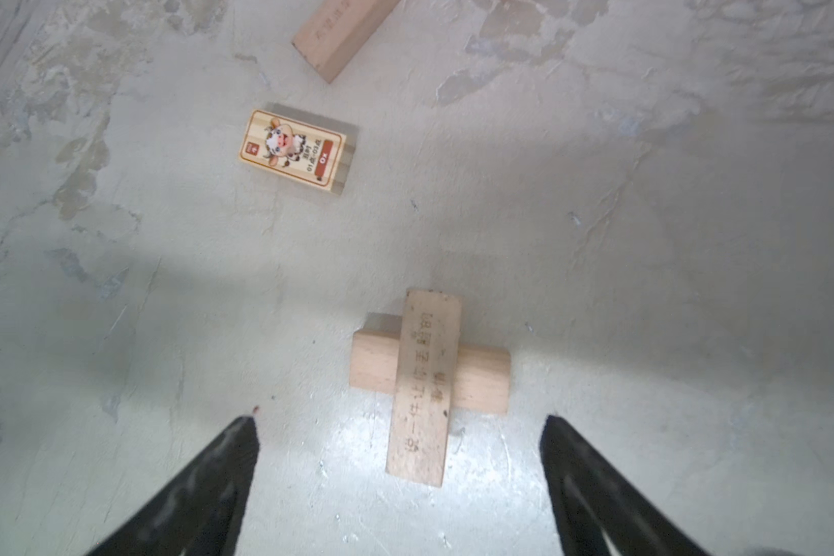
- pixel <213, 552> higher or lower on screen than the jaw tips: lower
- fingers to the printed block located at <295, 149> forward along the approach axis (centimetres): 12.4
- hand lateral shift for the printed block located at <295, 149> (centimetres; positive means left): 5.3
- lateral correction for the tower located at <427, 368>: right
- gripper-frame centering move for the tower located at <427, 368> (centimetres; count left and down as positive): [-1.3, 2.2]
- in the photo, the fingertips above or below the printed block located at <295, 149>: below
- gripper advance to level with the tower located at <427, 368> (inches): 1.9
